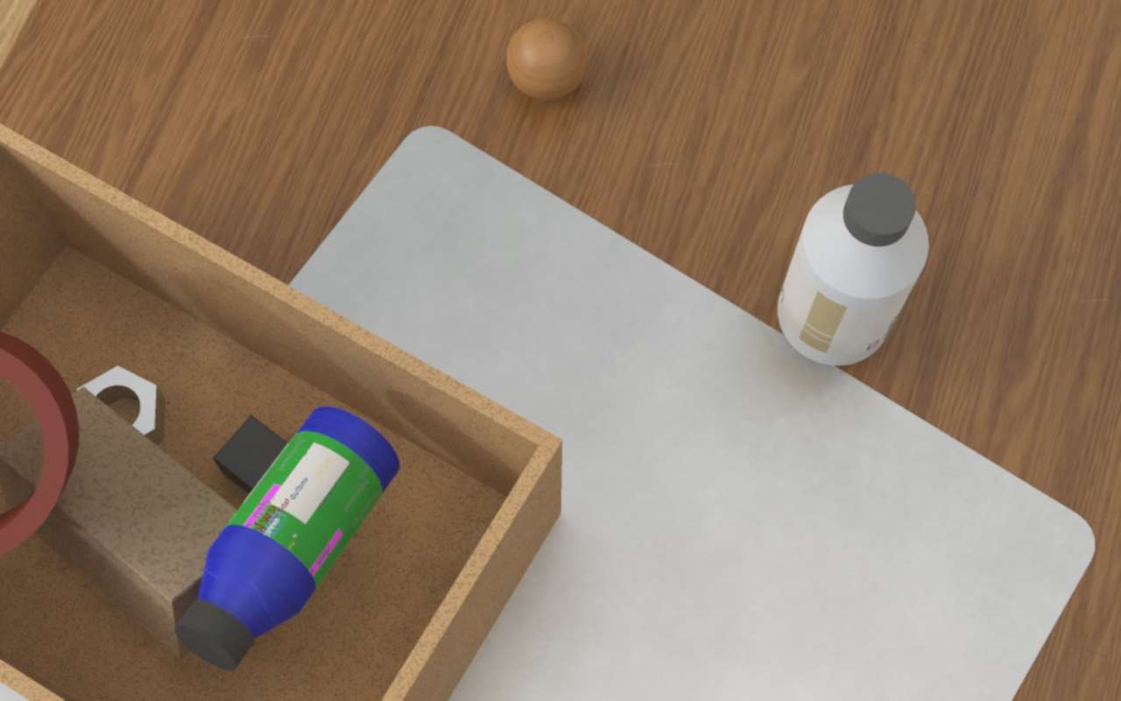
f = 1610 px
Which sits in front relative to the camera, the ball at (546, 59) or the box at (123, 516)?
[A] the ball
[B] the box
B
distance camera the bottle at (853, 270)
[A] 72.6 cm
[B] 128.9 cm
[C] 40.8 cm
A
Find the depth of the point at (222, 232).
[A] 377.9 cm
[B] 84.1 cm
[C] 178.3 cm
B
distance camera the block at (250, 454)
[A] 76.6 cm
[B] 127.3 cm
A
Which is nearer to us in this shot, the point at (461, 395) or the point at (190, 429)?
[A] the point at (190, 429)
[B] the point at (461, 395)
B
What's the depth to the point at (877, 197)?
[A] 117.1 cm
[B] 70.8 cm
B
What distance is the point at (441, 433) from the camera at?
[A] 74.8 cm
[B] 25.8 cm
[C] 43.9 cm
A
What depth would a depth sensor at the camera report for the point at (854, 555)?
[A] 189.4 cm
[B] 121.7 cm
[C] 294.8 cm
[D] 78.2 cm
D
